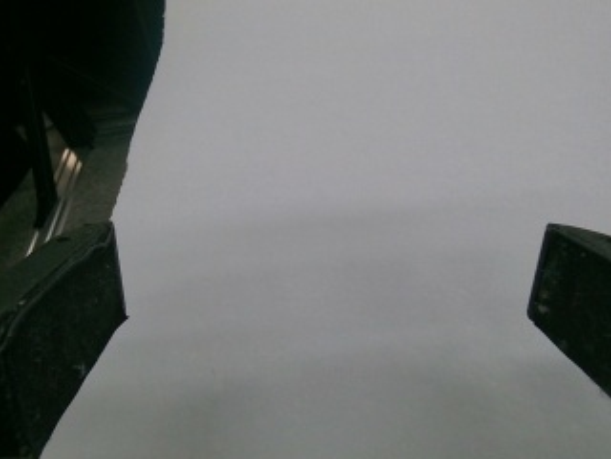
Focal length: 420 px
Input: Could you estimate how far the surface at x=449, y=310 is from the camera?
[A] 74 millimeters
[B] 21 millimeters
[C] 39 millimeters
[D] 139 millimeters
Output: [D] 139 millimeters
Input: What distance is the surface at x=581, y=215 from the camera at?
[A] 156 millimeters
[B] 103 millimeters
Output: [A] 156 millimeters
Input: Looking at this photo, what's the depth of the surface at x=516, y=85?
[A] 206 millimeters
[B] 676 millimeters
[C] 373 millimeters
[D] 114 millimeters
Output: [A] 206 millimeters
